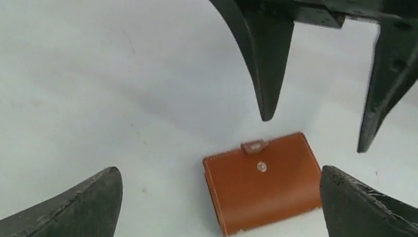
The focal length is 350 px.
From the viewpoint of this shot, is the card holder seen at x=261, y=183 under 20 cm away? nope
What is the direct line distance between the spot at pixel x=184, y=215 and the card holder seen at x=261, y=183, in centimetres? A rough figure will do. 8 cm
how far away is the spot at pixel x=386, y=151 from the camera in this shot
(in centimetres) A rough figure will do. 36 cm
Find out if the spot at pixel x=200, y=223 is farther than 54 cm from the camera nope
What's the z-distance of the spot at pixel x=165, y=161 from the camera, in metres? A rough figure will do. 0.37 m
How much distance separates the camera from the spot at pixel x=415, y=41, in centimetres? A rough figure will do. 17 cm
